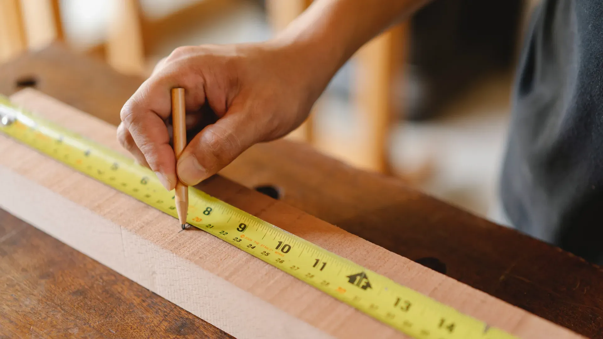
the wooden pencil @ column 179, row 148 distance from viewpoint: 20.5 inches
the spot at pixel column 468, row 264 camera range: 21.8 inches
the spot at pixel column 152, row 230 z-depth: 20.0 inches
